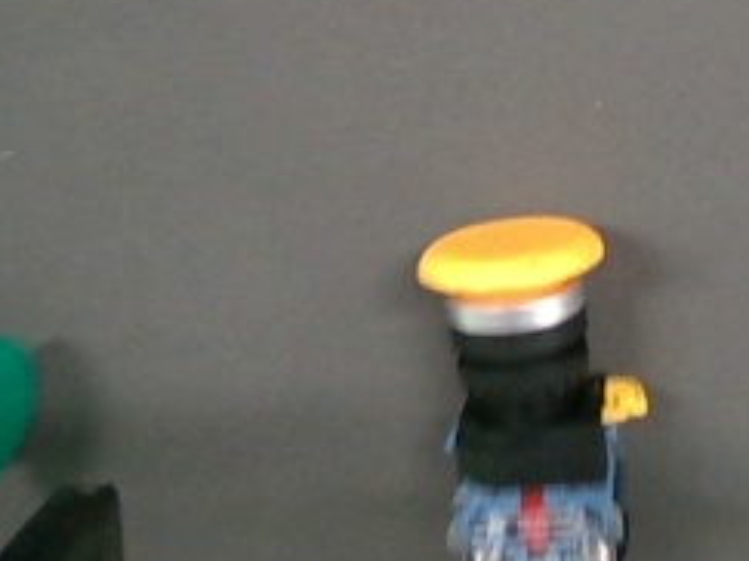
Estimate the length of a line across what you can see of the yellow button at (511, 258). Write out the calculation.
Physical size ≈ 3.8 cm
Endpoints: (420, 258), (602, 258)
Apparent size = 602 - 420 = 182 px
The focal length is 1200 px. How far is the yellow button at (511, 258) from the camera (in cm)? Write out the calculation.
Depth = focal length * physical size / apparent size = 1200 * 3.8 / 182 = 25.1 cm
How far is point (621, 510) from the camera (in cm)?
25.9
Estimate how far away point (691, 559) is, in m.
0.28
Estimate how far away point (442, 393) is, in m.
0.28
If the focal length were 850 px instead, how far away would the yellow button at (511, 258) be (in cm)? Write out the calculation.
Depth = focal length * physical size / apparent size = 850 * 3.8 / 182 = 17.7 cm
